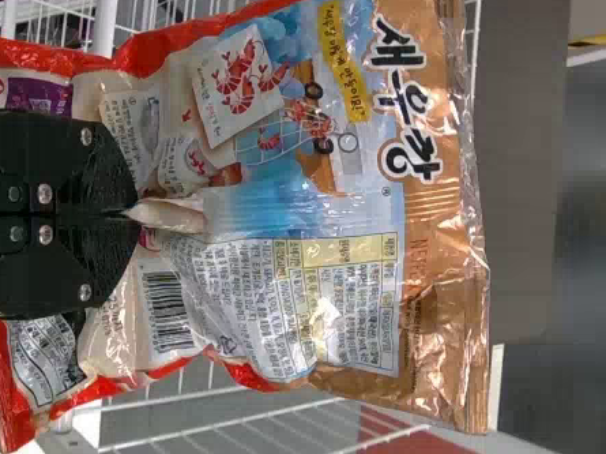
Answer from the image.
- Need depth of point 40,52 from the camera. Use a full sentence.
- Looking through the camera, point 40,52 is about 205 mm away.
- What's the distance between point 29,393 and point 113,213? Use a full sentence.
- The distance of point 29,393 from point 113,213 is about 98 mm.
- need distance point 199,112 to the snack bag seen at 300,276
Use a full sentence. Write can't see it for anything that's not in the picture.
- In the real scene, point 199,112 and the snack bag seen at 300,276 are separated by 66 mm, point to point.
